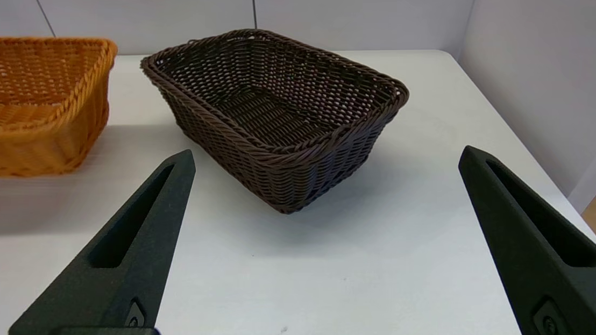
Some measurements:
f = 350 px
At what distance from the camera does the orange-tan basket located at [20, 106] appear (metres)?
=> 0.488
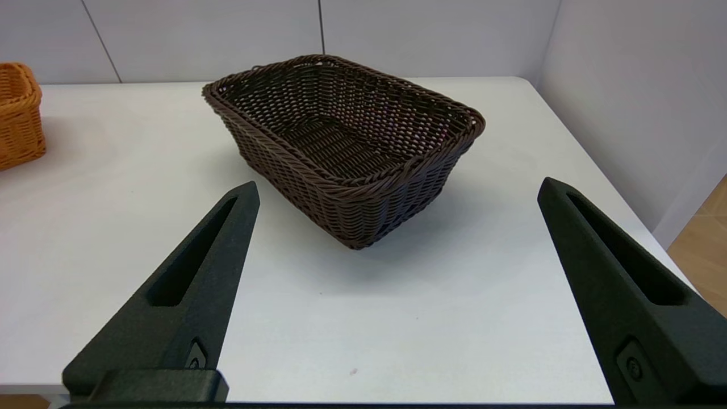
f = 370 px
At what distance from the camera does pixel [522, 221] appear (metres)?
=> 0.388
